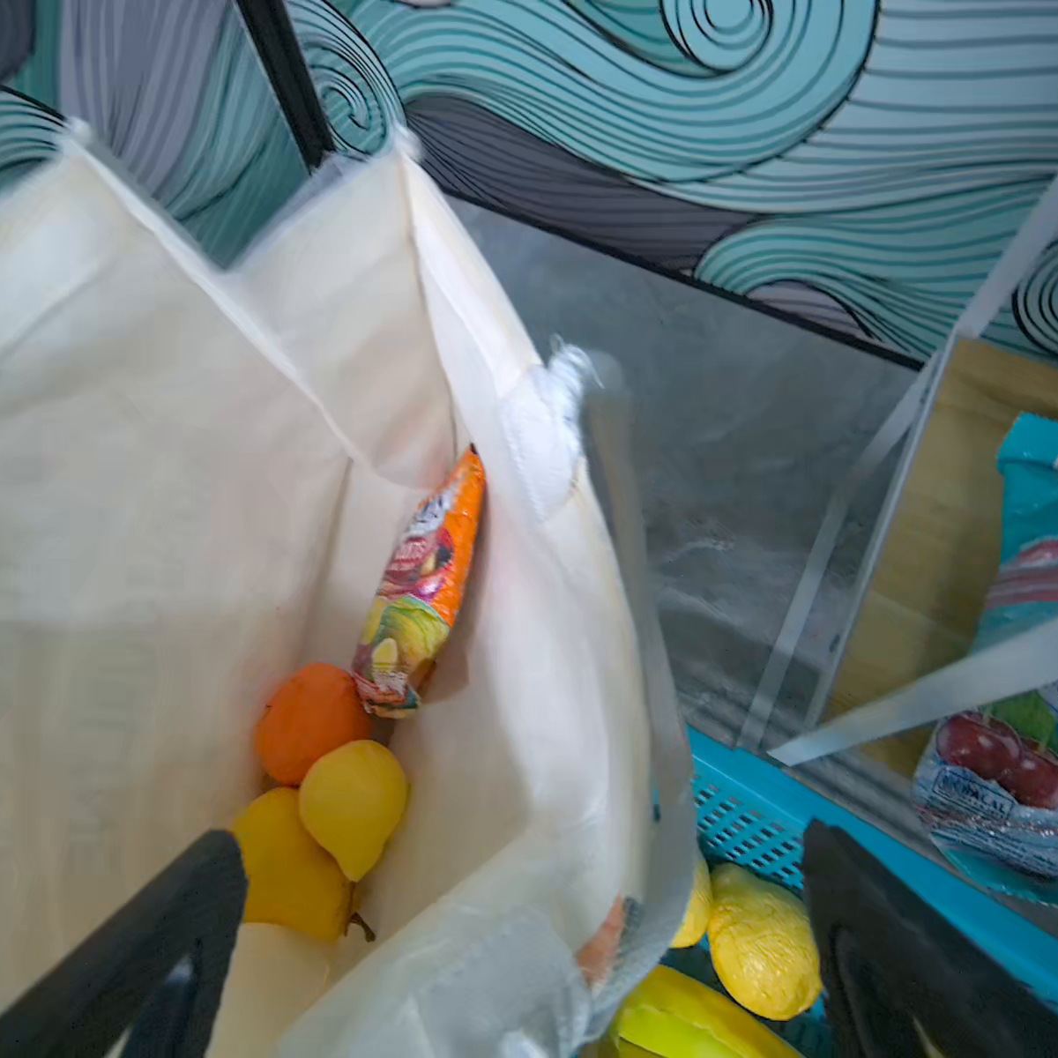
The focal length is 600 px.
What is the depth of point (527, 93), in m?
0.503
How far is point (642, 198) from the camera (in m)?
0.522
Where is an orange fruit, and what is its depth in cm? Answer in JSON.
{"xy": [313, 718], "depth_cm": 34.6}
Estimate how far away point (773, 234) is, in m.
0.483
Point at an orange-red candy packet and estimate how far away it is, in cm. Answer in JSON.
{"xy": [419, 597], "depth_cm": 32.6}
